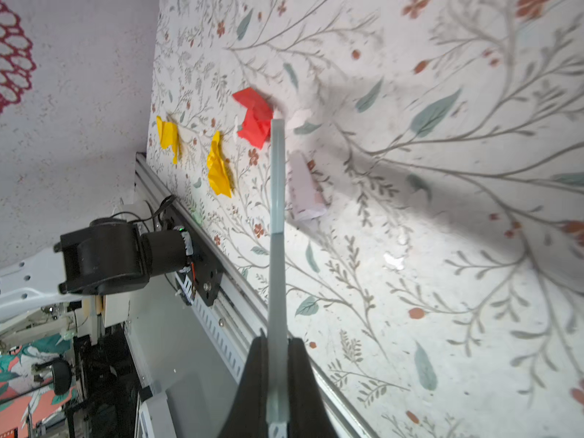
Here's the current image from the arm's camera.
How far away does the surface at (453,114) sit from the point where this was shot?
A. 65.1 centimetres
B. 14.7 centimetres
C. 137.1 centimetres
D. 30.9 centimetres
B
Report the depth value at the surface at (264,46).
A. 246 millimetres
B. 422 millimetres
A
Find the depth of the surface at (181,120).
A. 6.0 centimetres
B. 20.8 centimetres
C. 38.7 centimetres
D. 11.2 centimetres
C
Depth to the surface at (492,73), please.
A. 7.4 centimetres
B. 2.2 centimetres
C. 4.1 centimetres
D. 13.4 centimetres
D
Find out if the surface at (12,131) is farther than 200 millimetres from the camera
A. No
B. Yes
B
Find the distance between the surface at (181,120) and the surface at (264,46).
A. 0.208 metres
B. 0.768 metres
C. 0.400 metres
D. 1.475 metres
A
